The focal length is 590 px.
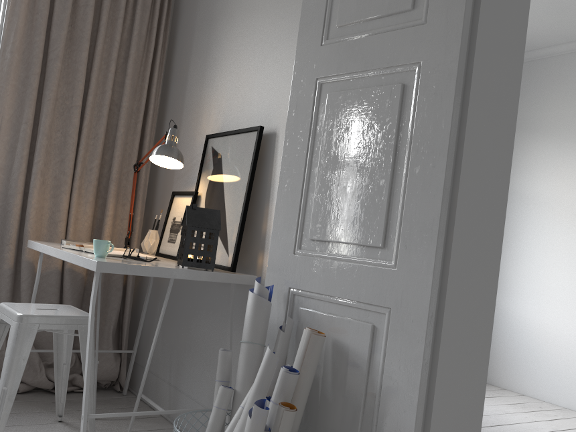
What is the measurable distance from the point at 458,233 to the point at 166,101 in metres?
2.28

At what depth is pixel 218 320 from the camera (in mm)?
2632

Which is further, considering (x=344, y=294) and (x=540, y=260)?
(x=540, y=260)

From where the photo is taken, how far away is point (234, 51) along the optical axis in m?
2.86

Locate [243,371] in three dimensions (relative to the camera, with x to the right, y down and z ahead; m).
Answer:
(-0.14, 0.49, 1.89)

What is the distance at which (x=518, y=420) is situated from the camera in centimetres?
379

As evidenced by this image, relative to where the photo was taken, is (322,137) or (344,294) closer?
(344,294)

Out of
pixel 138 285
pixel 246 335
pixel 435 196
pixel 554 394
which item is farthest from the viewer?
pixel 554 394

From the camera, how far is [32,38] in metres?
3.03

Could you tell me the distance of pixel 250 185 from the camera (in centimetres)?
244

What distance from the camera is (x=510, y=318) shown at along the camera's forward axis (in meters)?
4.84

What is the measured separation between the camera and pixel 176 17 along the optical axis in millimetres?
3521

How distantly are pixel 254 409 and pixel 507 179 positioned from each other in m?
0.99

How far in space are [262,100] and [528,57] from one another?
3.33 metres

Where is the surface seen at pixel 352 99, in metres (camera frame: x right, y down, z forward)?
(0.21, -0.37, 1.90)

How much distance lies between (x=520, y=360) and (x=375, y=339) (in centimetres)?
348

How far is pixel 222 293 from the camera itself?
2636 mm

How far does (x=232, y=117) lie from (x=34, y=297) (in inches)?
49.7

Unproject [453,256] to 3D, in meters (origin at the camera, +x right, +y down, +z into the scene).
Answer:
(0.46, 0.11, 1.64)

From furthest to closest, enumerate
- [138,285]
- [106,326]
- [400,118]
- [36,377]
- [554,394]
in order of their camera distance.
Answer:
[554,394] > [138,285] > [106,326] > [36,377] > [400,118]

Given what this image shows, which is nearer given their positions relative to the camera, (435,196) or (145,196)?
(435,196)

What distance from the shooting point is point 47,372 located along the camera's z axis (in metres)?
3.02

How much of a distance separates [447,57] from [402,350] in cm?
83
